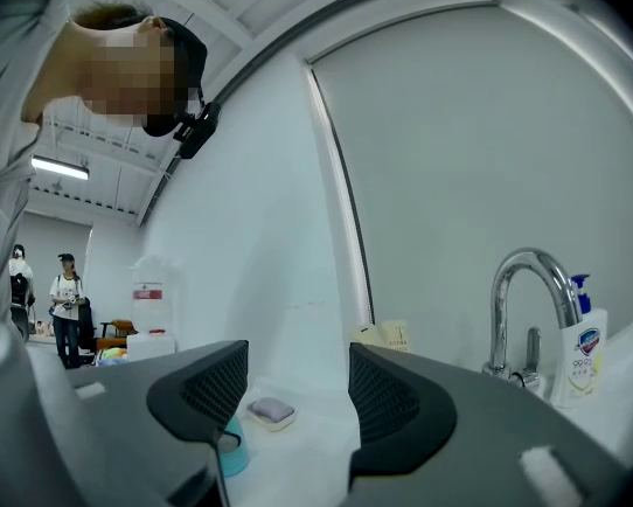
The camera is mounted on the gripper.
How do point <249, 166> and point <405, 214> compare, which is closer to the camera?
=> Point <405, 214>
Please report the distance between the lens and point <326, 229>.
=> 16.3 inches
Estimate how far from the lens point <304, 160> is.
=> 19.5 inches
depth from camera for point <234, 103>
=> 39.8 inches
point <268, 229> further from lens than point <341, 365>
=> Yes
